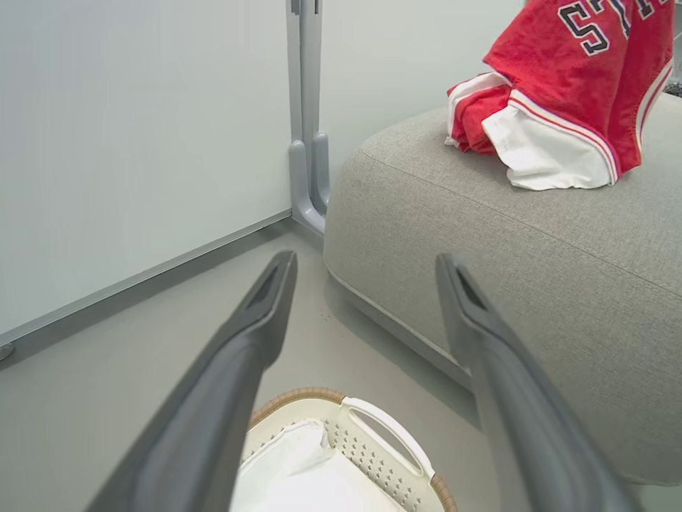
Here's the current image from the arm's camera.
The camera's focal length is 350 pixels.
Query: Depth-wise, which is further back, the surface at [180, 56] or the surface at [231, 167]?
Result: The surface at [231, 167].
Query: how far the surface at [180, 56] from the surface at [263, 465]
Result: 55.2 cm.
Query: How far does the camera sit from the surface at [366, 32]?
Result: 71.5 cm.
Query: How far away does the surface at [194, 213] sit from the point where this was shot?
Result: 63.6 cm.
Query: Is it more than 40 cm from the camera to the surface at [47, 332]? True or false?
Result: True.
